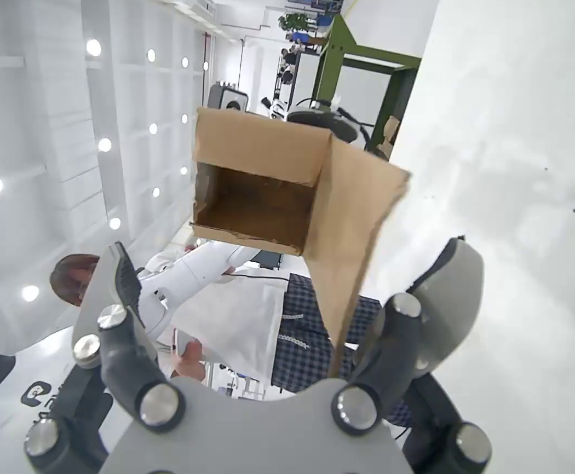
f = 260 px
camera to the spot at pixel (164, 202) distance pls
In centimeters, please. 562.5 cm
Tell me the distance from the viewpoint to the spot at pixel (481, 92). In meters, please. 0.334 m
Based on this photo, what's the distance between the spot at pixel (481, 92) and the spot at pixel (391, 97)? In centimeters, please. 71.4 cm
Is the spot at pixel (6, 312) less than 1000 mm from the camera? no
